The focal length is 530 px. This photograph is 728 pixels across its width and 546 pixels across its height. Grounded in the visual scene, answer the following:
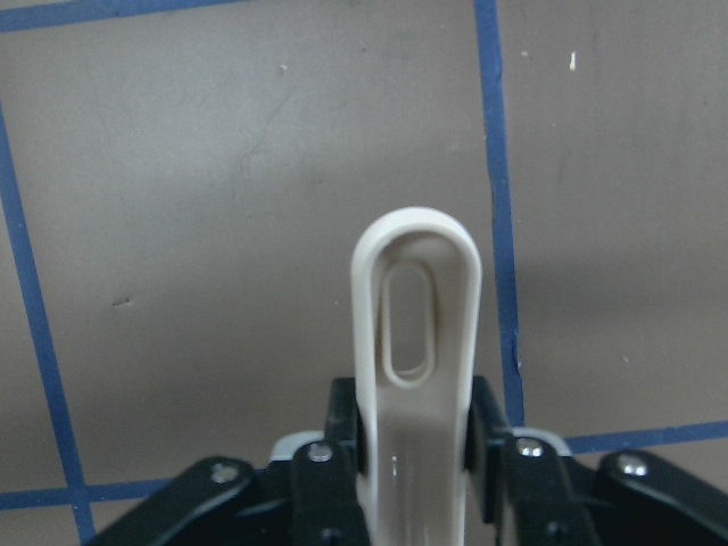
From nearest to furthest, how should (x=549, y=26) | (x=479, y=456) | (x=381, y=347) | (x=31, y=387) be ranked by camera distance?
1. (x=479, y=456)
2. (x=381, y=347)
3. (x=549, y=26)
4. (x=31, y=387)

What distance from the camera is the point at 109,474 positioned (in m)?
0.283

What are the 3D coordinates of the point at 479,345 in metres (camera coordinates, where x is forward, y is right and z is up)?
(0.271, 0.054, -0.037)

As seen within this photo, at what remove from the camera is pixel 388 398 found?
15.9 cm

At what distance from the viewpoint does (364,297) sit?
132 millimetres

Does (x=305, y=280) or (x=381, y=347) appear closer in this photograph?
(x=381, y=347)

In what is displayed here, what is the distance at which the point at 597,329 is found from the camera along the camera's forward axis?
269 millimetres

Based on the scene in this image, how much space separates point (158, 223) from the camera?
10.29 inches

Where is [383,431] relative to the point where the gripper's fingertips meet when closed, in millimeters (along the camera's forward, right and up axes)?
(2, -8, -10)

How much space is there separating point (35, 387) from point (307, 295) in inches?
5.93

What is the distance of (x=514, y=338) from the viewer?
0.269 m

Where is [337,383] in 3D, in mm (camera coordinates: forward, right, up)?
(148, -10, -31)

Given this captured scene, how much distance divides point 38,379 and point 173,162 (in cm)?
13.5

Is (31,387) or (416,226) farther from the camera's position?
(31,387)

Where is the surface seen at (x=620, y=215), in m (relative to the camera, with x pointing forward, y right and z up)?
(0.260, 0.121, 0.028)

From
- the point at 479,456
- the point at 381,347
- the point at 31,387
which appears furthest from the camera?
the point at 31,387

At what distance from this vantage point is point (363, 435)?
0.138 meters

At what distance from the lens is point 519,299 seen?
0.267m

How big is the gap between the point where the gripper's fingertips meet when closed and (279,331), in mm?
126

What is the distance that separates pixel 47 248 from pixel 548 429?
27.1cm

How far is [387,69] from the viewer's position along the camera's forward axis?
24.9 centimetres

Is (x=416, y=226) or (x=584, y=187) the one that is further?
(x=584, y=187)

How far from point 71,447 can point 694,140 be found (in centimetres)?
35.2

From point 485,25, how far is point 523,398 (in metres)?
0.184

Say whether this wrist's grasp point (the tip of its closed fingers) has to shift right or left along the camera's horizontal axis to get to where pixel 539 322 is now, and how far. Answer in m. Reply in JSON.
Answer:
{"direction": "right", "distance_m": 0.073}

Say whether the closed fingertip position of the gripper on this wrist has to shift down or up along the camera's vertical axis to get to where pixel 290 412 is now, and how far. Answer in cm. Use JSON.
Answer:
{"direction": "down", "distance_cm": 3.5}

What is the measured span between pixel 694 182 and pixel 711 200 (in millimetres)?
13
